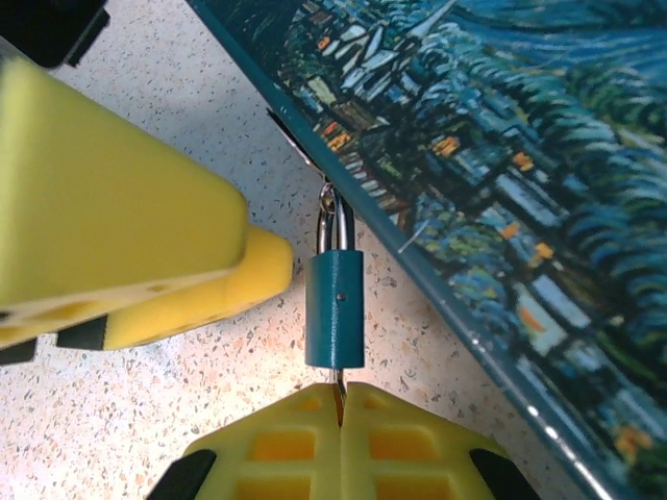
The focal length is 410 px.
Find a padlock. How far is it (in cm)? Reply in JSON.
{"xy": [335, 306], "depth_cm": 8.3}
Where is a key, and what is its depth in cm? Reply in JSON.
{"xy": [338, 380], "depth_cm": 8.7}
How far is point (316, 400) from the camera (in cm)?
8.2
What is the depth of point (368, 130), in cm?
6.4
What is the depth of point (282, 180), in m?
0.182
